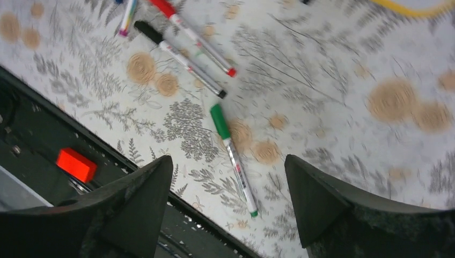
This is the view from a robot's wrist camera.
the marker seen at (215,110) lateral side:
left
